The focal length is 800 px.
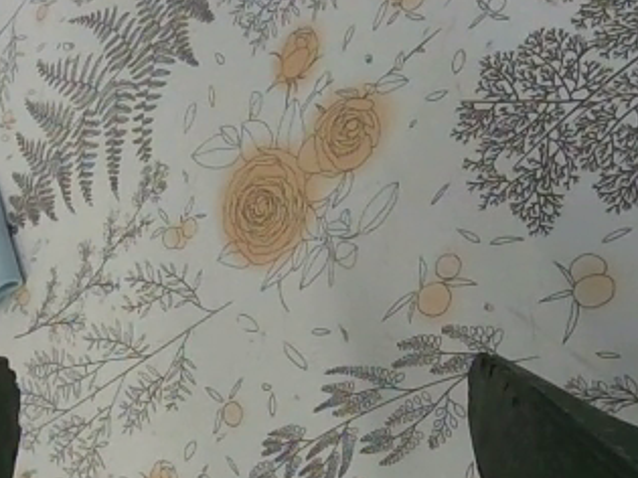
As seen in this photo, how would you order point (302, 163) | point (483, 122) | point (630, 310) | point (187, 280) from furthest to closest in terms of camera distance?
point (187, 280)
point (302, 163)
point (483, 122)
point (630, 310)

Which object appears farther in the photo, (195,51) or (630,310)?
(195,51)

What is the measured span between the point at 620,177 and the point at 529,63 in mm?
45

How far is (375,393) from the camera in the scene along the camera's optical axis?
255 mm

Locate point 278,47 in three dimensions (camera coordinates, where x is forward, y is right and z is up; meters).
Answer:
(0.301, -0.016, 0.072)

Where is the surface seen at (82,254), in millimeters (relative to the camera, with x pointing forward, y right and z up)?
(351, -107, -7)

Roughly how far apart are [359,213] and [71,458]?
6.81 inches

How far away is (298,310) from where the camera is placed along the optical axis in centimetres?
27.8

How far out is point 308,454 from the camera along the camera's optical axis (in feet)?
0.873

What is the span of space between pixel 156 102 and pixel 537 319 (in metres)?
0.187

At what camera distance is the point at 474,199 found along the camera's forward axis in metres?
0.246

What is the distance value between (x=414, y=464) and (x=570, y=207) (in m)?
0.089

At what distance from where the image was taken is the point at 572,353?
223 mm

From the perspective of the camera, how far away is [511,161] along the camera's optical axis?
242mm

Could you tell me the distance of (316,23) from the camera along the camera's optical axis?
0.292m

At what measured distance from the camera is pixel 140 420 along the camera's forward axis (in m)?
0.314

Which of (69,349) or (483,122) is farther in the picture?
(69,349)

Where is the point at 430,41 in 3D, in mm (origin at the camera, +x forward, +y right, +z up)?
(264, 35, 64)

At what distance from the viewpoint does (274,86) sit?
0.300m

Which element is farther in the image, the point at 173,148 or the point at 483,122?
the point at 173,148

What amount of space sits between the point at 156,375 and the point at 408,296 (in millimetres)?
116

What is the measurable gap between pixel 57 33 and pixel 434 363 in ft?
0.842

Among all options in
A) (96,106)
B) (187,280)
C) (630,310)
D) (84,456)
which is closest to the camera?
(630,310)
